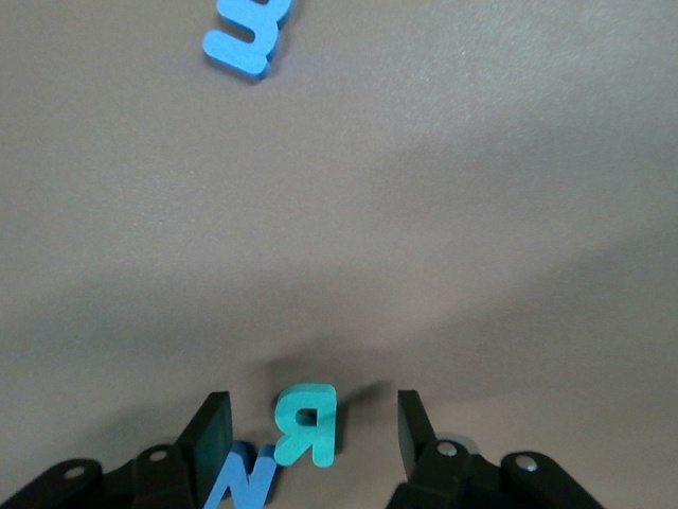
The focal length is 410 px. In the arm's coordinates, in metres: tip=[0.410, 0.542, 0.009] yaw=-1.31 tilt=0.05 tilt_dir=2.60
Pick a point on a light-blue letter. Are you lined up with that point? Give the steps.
Light-blue letter: pixel (304, 432)
Spot straight below the gripper: (315, 399)
Gap right in the image ≈ -0.005 m
Gap up in the image ≈ -0.015 m
Image right, in the arm's axes = (cos(yaw), sin(yaw)) = (cos(-1.31), sin(-1.31)) = (0.258, -0.966)
Image up, in the arm's axes = (-sin(yaw), cos(yaw)) = (0.966, 0.258)
Move = gap right × image right + gap up × image up = -0.005 × (0.258, -0.966) + (-0.015) × (0.966, 0.258) = (-0.016, 0.001) m
Target = tip + move = (0.410, 0.542) + (-0.016, 0.001) = (0.394, 0.543) m
Length of the move = √((-0.016)² + 0.001²) = 0.016 m
Lined up (within 0.02 m)? 0.016 < 0.02, so yes
